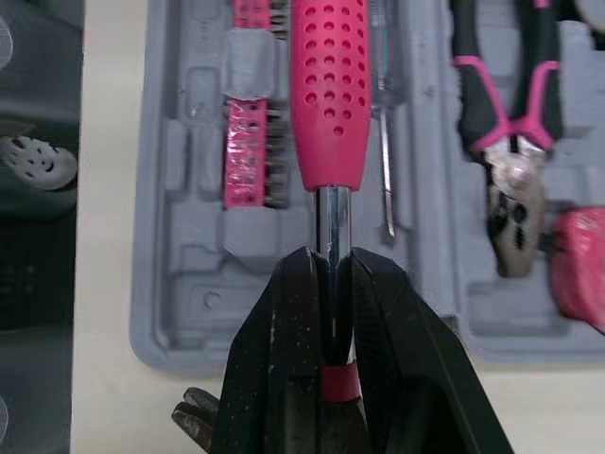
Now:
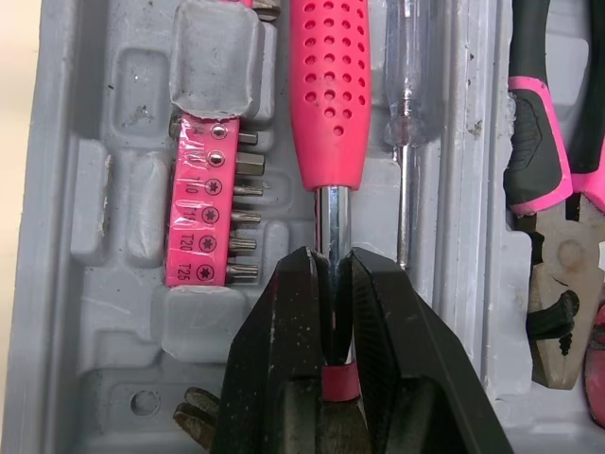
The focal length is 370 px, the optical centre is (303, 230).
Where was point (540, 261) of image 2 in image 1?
[491, 183]
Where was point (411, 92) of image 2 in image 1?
[383, 74]
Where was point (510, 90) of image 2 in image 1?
[455, 65]
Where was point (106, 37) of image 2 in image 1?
[178, 60]
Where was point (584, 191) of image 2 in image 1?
[520, 130]
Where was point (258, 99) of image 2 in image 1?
[278, 87]
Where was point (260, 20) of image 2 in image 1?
[276, 38]
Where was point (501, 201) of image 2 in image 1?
[455, 140]
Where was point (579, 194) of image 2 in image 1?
[515, 133]
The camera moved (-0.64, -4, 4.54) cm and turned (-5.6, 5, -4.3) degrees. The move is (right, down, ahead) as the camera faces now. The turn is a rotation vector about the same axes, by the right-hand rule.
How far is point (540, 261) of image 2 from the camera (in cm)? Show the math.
Match in image 1: (491, 183)
Lens distortion: small
Corrected for the turn = (491, 183) rotated by (5.6, -5, 4.3) degrees = (459, 161)
Disparity in y = 161 - 261 = -100 px
Pixels from centre = 161 - 230 = -69 px
Depth = (focal length * move down - pixels from centre * move ahead) / disparity = (370 * (-4) - (-69) * 4.54) / (-100) = (-1480 - (-313.26)) / (-100) = -1166.74 / (-100) = 11.7 cm
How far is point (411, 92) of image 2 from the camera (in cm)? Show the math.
Match in image 1: (383, 74)
Lens distortion: small
Corrected for the turn = (383, 74) rotated by (5.6, -5, 4.3) degrees = (366, 38)
Disparity in y = 38 - 92 = -54 px
Pixels from centre = 38 - 230 = -192 px
Depth = (focal length * move down - pixels from centre * move ahead) / disparity = (370 * (-4) - (-192) * 4.54) / (-54) = (-1480 - (-871.68)) / (-54) = -608.32 / (-54) = 11.3 cm
